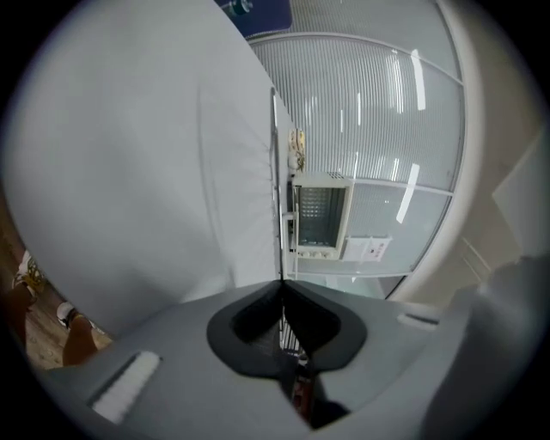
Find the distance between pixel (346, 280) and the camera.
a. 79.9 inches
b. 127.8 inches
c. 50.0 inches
a
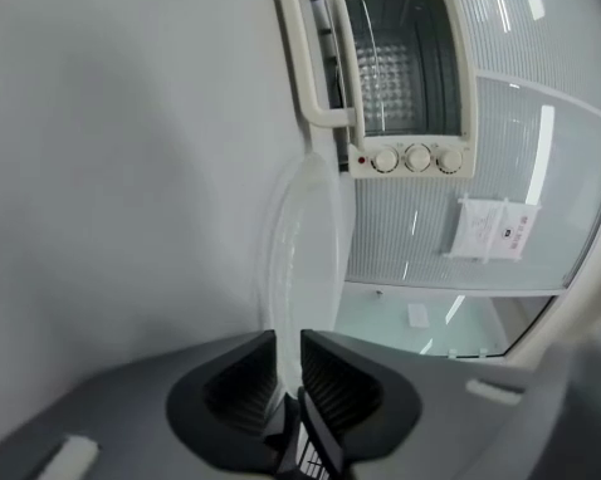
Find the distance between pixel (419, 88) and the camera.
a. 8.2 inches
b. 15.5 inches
b
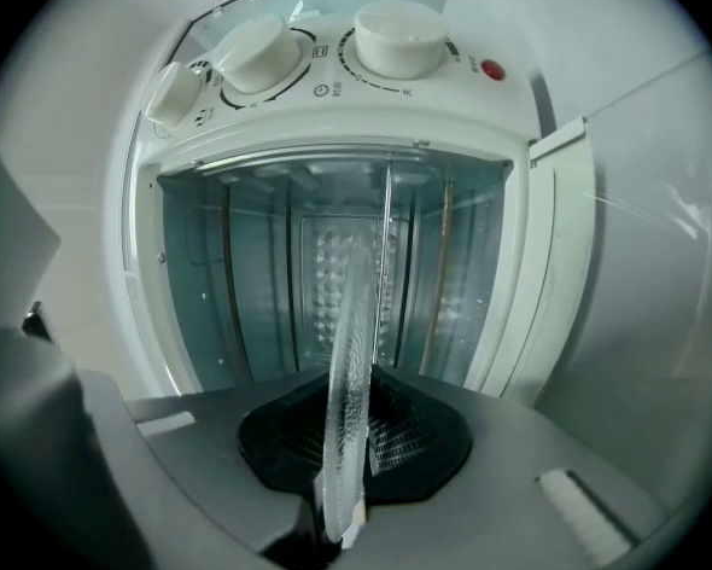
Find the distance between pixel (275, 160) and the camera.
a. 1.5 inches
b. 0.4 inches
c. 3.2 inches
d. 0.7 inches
c
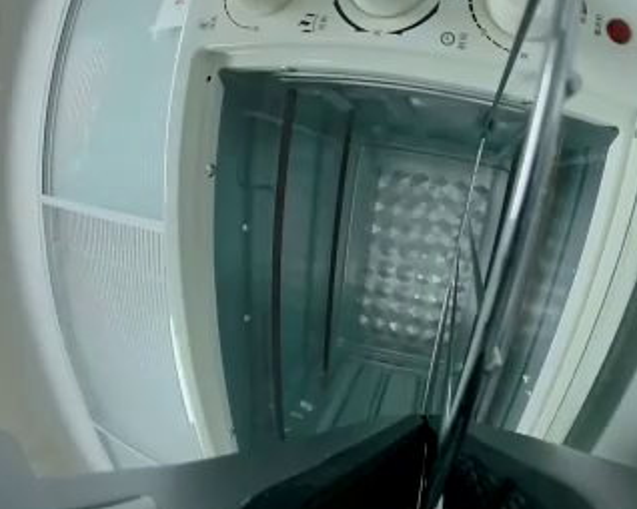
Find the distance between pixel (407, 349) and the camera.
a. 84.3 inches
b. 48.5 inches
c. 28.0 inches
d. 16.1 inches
d
